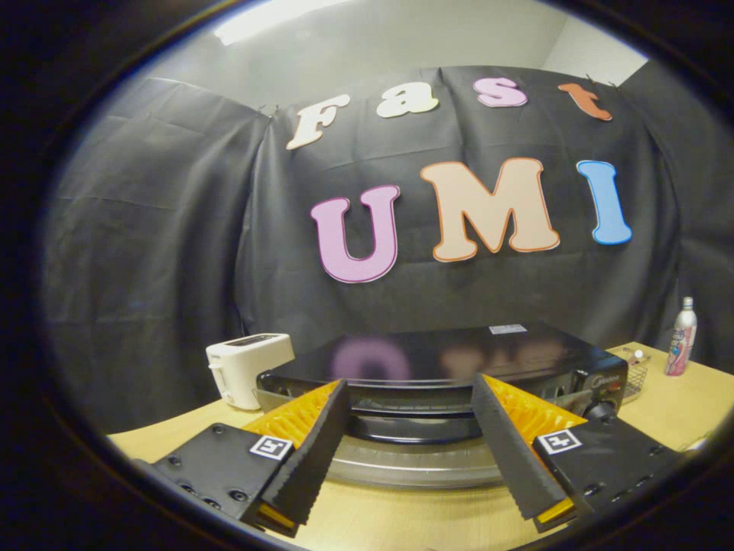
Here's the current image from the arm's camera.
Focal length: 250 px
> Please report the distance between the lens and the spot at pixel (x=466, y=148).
About 62.7 centimeters from the camera.
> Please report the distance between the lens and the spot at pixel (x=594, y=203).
About 47.2 centimeters from the camera.
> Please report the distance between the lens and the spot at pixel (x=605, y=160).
About 43.7 centimeters from the camera.
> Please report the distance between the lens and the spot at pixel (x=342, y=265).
About 77.2 centimeters from the camera.
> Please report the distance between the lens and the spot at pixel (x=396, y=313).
About 70.4 centimeters from the camera.
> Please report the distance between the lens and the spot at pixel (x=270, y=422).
About 9.1 centimeters from the camera.
